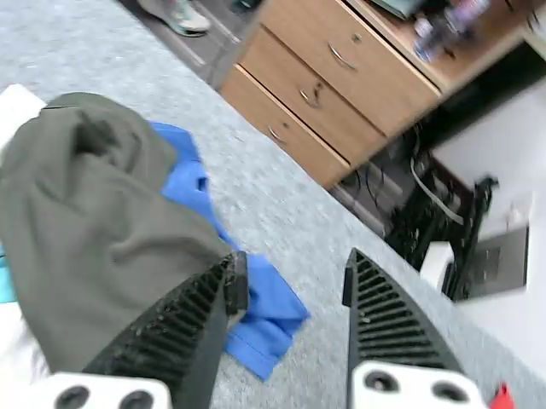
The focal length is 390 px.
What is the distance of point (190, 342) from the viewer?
9.0cm

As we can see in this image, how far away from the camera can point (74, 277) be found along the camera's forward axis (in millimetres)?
304

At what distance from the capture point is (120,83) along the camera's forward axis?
0.438 m

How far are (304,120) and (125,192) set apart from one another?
84.6 centimetres

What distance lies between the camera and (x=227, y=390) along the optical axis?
1.085 ft

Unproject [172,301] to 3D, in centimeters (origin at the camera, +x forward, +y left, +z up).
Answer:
(10.2, 2.4, -2.7)

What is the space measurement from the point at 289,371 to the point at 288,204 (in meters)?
0.176

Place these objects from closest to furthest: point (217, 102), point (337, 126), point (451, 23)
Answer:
point (217, 102)
point (451, 23)
point (337, 126)

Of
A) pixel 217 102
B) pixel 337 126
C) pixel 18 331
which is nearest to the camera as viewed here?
pixel 18 331

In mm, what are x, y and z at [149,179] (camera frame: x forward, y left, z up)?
(362, 106, 19)

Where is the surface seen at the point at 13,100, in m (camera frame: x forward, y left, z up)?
(0.384, 0.248, 0.097)

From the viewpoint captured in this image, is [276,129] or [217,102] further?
[276,129]

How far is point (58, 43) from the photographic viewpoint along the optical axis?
43.4 centimetres

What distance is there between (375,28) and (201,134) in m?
0.623

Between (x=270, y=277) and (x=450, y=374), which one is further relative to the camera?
(x=270, y=277)

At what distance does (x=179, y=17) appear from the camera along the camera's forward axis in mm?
1450

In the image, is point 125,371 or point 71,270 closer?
point 125,371

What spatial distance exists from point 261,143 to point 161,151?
0.137 m

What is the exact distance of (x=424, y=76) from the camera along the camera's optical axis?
2.887ft

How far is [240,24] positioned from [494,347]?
1514 mm

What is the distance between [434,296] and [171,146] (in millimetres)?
342

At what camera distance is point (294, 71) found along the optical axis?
1.039 metres

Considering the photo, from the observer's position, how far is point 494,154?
4.052ft
